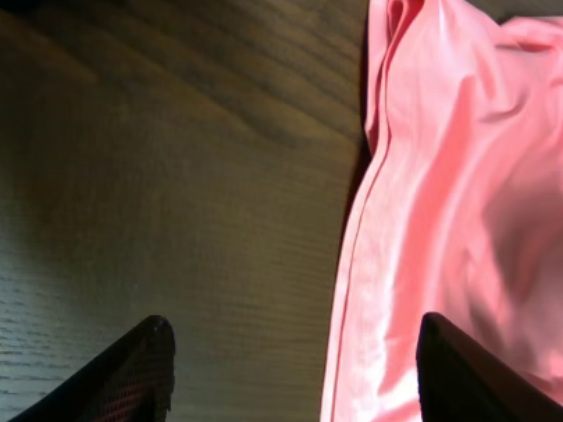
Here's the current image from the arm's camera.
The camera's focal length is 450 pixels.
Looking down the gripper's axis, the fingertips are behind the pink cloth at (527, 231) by 0.196 m.
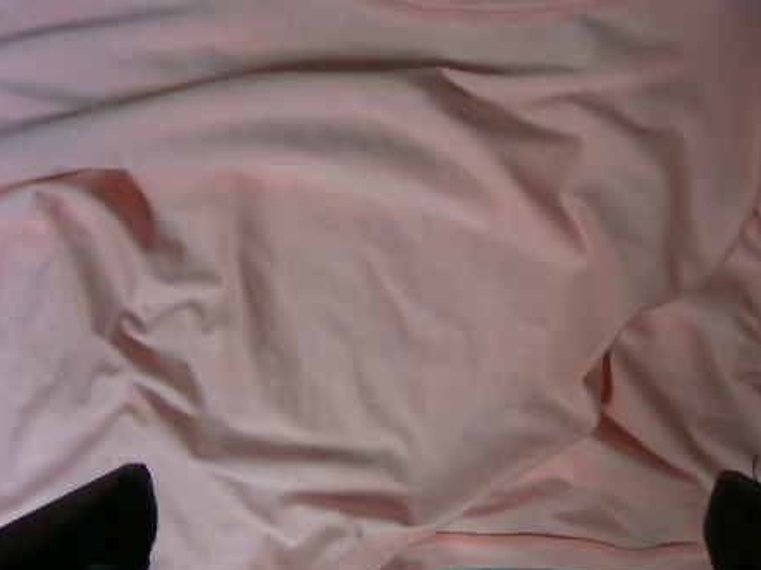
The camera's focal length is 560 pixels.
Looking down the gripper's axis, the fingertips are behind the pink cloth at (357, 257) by 0.217 m.
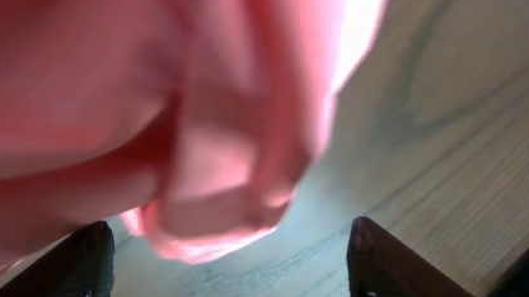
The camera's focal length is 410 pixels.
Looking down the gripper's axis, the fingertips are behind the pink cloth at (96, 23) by 0.033 m.
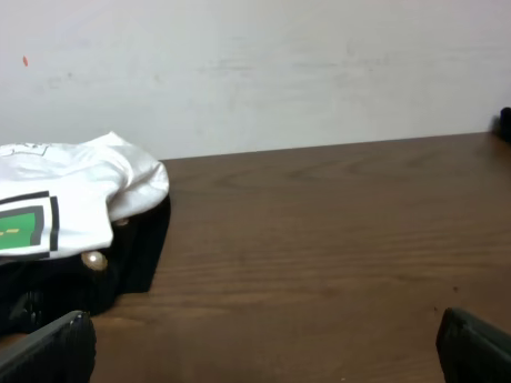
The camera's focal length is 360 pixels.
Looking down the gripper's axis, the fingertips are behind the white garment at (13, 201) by 0.214 m.
